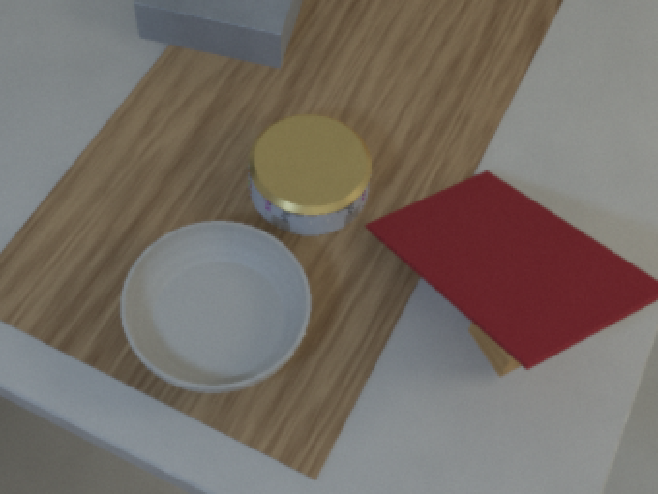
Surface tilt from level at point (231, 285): 0°
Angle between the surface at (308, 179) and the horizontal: 0°
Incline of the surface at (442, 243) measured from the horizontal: 28°
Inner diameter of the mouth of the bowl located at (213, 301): 0.113 metres
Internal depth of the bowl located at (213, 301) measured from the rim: 0.024 metres
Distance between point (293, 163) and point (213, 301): 0.108 metres
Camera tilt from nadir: 31°
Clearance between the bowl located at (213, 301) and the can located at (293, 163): 0.022 metres
